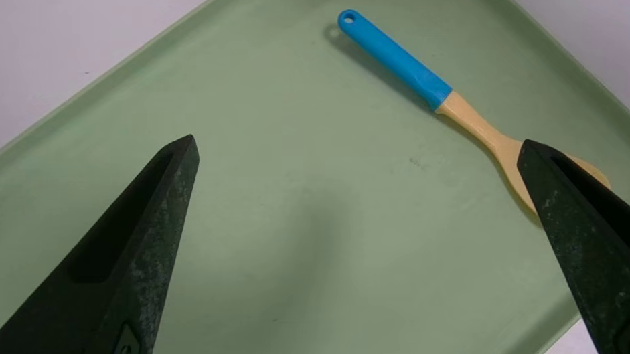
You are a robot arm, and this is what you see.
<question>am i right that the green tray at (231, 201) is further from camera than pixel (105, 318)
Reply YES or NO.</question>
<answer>YES</answer>
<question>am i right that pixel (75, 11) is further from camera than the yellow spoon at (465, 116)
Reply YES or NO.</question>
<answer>YES</answer>
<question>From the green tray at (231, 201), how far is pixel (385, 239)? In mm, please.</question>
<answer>around 90 millimetres</answer>
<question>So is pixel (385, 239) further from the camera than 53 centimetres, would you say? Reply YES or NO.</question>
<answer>NO</answer>
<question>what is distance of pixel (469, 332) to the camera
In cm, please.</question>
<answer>around 22.7 centimetres</answer>
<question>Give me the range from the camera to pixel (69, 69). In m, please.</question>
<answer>around 0.272 metres</answer>
